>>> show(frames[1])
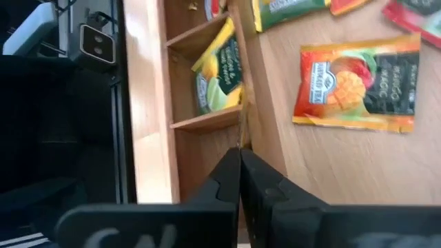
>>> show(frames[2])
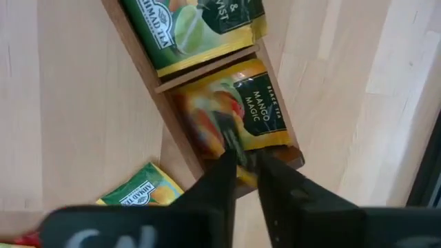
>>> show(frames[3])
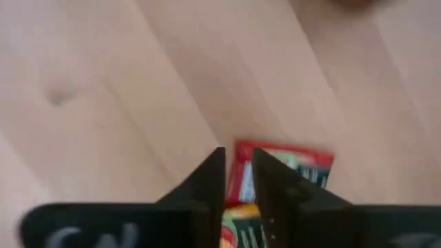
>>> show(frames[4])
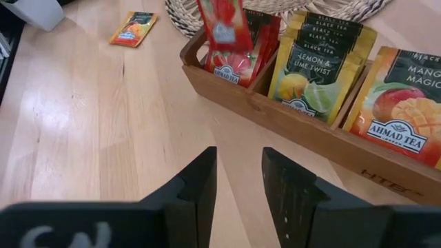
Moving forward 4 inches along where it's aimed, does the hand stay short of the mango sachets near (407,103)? no
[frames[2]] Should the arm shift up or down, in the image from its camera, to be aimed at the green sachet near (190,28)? up
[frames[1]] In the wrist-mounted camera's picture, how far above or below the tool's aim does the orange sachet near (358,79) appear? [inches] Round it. up 1
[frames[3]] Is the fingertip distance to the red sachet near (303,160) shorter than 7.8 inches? yes
